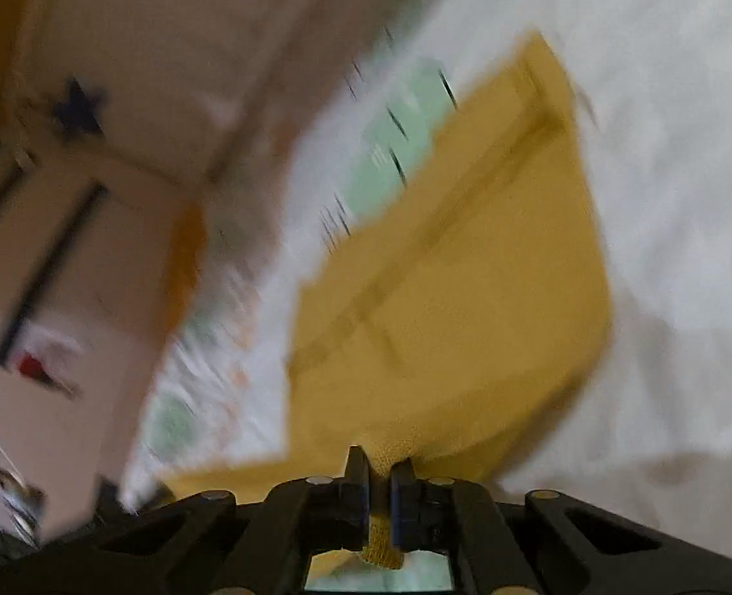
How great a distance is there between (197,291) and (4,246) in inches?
25.67

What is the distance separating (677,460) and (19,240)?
152.9 cm

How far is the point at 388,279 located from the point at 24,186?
55.60 inches

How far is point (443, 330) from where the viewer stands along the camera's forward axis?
1.027 ft

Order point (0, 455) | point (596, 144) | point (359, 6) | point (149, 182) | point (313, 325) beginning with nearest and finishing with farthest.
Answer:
point (596, 144)
point (313, 325)
point (0, 455)
point (359, 6)
point (149, 182)

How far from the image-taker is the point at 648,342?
170mm

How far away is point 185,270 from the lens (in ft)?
4.30

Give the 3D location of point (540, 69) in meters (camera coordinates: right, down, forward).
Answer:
(0.133, -0.181, 0.327)

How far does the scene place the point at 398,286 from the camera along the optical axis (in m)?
0.40

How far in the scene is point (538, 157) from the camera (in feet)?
0.96

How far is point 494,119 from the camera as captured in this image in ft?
1.20

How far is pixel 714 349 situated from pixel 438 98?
0.43 m

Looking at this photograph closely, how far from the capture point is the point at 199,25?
1175mm

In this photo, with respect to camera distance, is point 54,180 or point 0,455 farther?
point 54,180

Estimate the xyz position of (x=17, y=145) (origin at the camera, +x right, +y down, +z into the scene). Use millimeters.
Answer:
(-1171, -549, 1247)

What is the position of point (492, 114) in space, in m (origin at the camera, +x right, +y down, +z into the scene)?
(0.103, -0.154, 0.370)

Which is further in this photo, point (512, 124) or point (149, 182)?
point (149, 182)

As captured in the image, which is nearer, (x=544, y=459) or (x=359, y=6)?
(x=544, y=459)

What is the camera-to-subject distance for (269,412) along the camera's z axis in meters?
0.56

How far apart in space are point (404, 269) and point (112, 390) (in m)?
1.01

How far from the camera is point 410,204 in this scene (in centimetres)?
45.2

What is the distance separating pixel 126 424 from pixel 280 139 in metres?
0.84

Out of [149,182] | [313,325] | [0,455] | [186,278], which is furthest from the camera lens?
[149,182]
